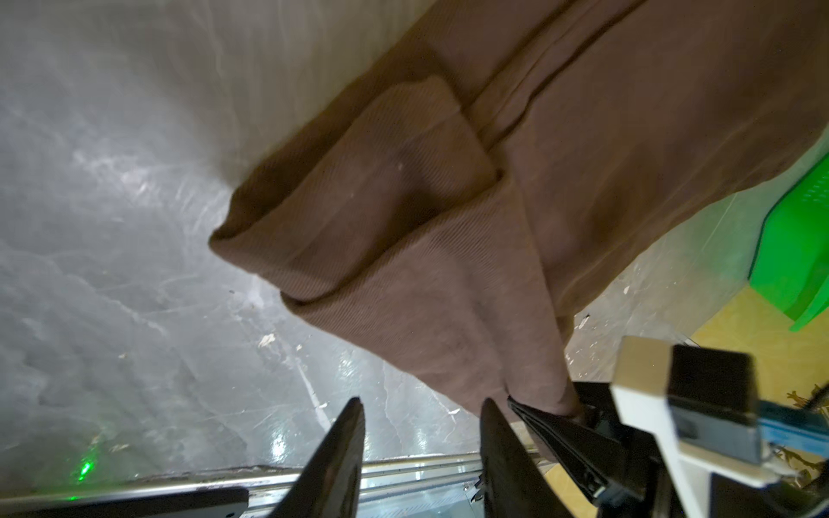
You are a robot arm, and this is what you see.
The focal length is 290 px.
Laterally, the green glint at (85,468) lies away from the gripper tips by 178 mm left.
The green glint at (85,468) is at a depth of 155 mm.
